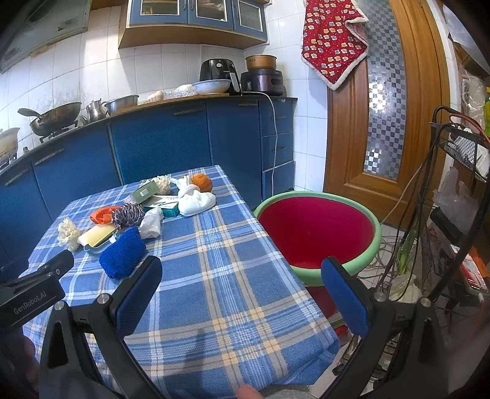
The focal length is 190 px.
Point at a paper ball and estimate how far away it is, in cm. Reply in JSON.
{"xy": [201, 180], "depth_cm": 35.8}
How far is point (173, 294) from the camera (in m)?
0.185
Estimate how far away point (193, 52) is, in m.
1.069
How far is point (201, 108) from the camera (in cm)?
81.2
